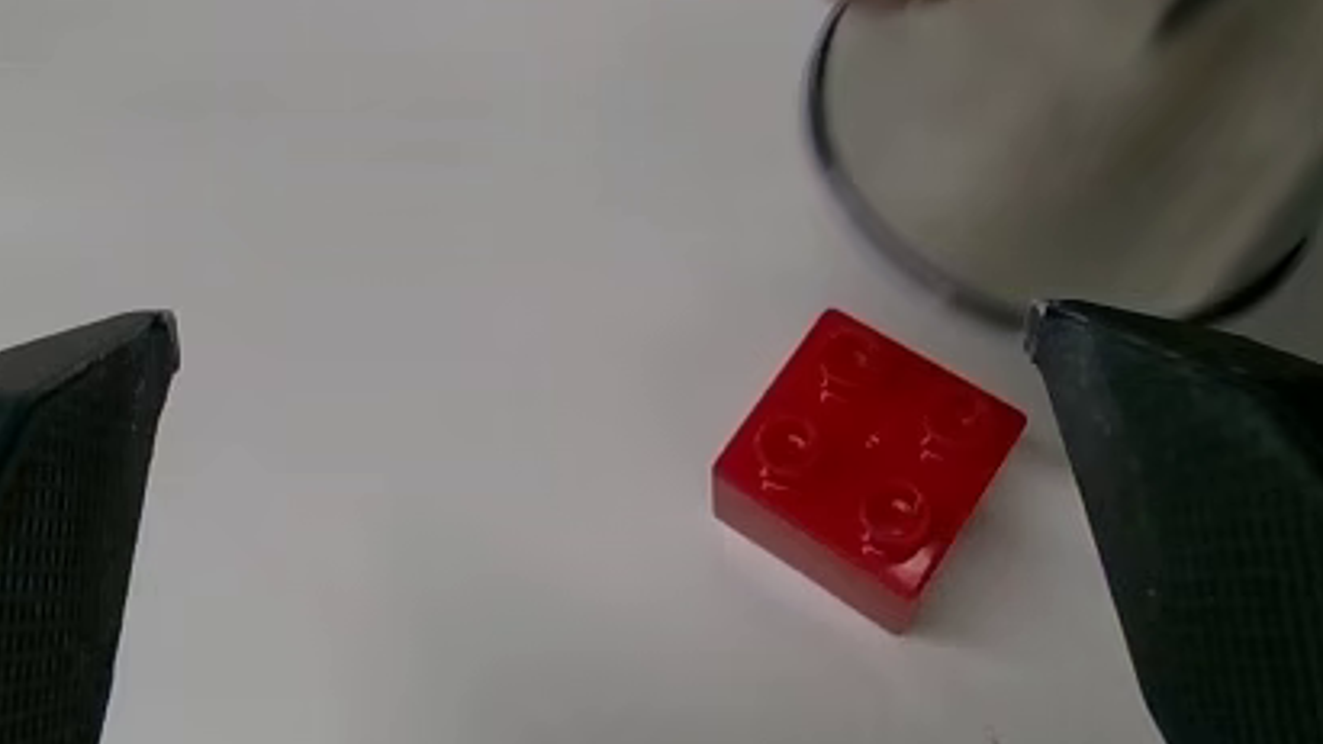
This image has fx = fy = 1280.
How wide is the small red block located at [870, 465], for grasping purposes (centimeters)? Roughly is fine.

3 cm

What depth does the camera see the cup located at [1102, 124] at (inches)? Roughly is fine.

Its depth is about 6 in.

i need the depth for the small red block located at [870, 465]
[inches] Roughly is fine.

Estimated at 7 in.

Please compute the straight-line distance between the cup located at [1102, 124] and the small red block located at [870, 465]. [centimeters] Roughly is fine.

~6 cm

